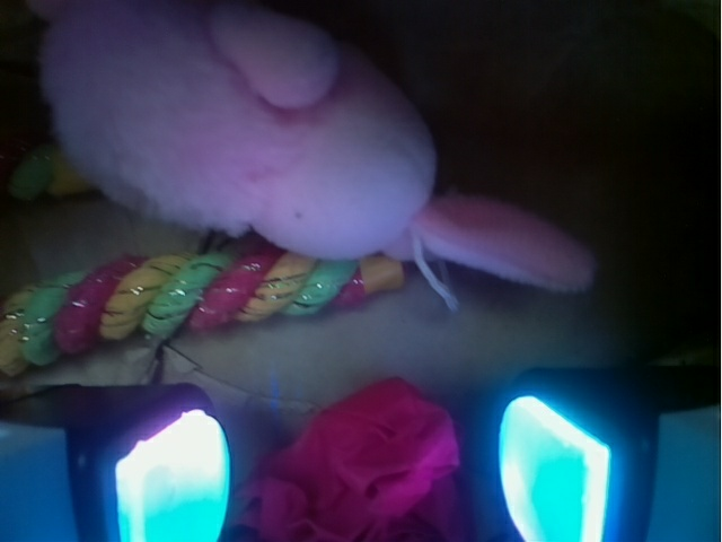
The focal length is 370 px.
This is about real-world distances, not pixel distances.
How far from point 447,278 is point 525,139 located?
37 millimetres

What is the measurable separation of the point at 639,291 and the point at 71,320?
5.47 inches

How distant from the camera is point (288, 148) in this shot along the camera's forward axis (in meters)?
0.051

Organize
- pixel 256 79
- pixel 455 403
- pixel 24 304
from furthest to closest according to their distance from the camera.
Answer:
pixel 455 403 > pixel 24 304 > pixel 256 79

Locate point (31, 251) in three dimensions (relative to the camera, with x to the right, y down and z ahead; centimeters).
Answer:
(-8.4, -0.6, 9.4)

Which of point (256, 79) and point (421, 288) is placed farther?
point (421, 288)

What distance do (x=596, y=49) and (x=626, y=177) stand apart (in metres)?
0.036

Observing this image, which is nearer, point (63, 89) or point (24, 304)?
point (63, 89)

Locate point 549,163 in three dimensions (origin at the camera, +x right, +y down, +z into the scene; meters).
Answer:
(0.049, -0.026, 0.085)

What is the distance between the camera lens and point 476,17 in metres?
0.062

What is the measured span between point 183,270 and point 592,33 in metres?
0.089

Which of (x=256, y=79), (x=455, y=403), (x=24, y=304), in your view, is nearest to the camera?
(x=256, y=79)

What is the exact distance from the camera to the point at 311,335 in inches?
3.81

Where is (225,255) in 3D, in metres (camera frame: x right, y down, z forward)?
(-0.026, -0.004, 0.081)

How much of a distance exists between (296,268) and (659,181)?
0.087 meters

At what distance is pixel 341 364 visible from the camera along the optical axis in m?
0.097

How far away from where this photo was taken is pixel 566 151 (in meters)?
0.082

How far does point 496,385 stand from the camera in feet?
0.320

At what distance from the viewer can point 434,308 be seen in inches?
3.82

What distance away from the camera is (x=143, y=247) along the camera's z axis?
0.095 metres

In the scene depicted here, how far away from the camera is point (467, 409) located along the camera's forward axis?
0.098 metres

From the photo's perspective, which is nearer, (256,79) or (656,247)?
(256,79)
